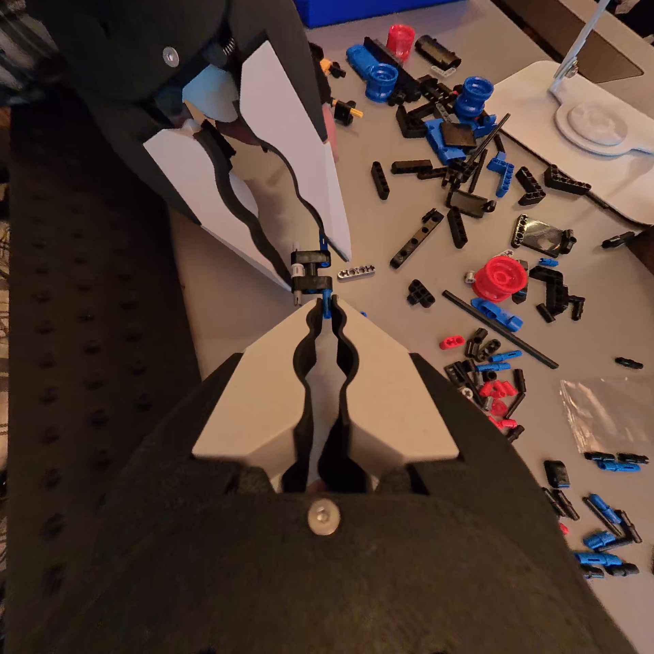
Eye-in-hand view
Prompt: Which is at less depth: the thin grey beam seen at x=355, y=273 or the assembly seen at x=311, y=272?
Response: The assembly is in front.

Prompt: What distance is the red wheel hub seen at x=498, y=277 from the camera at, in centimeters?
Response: About 21.1 centimeters.

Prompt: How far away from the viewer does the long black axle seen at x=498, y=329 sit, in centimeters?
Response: 20.5 centimeters, roughly.

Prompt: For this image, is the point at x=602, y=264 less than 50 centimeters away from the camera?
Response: yes

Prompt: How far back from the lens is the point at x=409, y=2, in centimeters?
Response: About 36.6 centimeters from the camera.

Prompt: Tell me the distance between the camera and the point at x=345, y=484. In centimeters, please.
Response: Around 16.4 centimeters.

